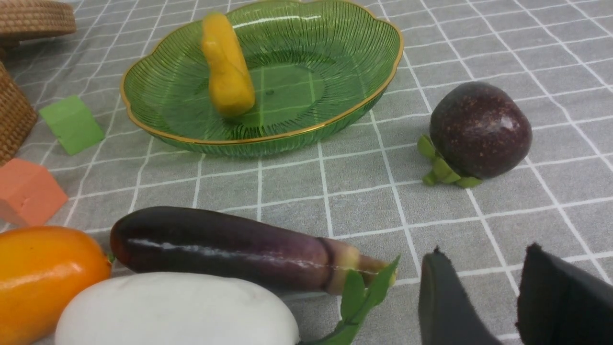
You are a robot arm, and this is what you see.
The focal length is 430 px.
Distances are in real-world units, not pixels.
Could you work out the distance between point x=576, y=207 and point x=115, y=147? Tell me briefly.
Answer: Somewhere around 0.360 meters.
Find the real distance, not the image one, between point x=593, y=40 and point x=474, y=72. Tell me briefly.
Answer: Close to 0.121 meters.
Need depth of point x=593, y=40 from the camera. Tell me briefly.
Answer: Approximately 0.406 meters.
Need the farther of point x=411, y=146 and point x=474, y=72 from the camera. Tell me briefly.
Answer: Farther: point x=474, y=72
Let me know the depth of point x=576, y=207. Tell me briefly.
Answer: Estimated at 0.272 meters.
